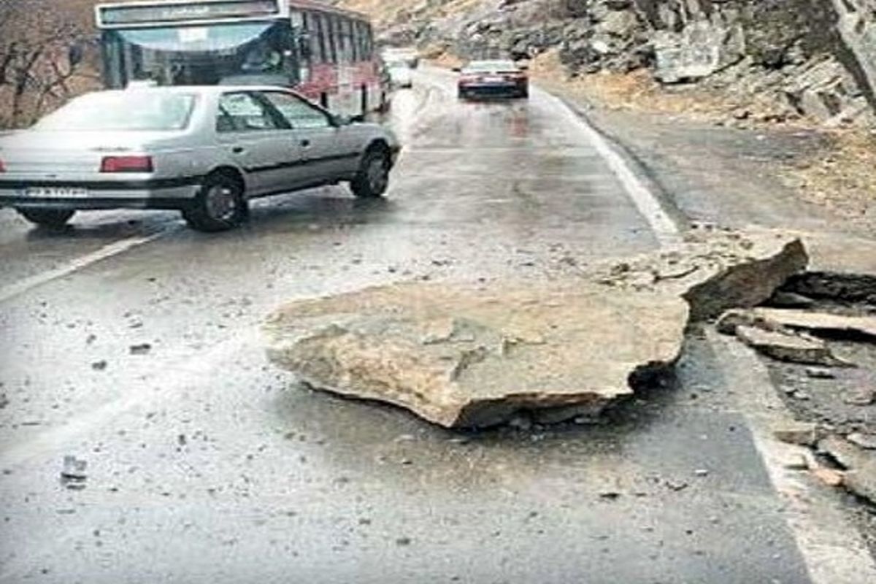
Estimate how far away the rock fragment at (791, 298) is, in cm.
876.6
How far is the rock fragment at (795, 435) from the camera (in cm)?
592.2
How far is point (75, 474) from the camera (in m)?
5.441
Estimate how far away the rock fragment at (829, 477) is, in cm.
538.1
